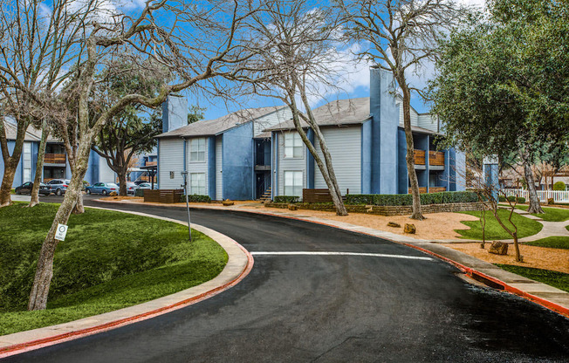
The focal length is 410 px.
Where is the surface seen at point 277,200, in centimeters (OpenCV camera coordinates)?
(-58, 147, 3178)

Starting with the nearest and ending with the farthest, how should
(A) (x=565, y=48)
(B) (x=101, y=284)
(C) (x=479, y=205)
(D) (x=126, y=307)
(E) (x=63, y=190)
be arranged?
1. (D) (x=126, y=307)
2. (A) (x=565, y=48)
3. (B) (x=101, y=284)
4. (C) (x=479, y=205)
5. (E) (x=63, y=190)

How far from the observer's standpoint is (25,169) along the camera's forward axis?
50438 millimetres

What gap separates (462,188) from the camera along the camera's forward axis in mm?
38500

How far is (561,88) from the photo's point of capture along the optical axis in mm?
11297

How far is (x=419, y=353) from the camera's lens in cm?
620

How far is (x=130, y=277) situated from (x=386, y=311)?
853 cm

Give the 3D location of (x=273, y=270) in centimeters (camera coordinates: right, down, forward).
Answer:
(-33, 267, 1211)

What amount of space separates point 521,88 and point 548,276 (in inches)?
231

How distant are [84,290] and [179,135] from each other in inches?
990

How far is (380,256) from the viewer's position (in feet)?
47.7

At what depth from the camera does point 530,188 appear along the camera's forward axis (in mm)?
32719

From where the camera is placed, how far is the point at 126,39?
14.1 meters

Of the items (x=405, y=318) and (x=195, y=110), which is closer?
(x=405, y=318)

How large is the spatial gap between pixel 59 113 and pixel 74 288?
8.43 m

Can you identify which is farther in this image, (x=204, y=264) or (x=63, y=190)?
(x=63, y=190)

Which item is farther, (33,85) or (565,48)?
(33,85)

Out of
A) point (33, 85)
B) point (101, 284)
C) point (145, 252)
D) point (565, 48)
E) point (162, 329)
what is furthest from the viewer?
point (33, 85)

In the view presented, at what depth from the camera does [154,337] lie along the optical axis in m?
6.82

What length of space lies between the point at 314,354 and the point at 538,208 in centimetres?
3463

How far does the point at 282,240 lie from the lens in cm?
1738

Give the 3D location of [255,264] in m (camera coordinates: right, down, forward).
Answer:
(-0.93, 2.66, 12.96)

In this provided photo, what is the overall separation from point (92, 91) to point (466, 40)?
15.2 metres
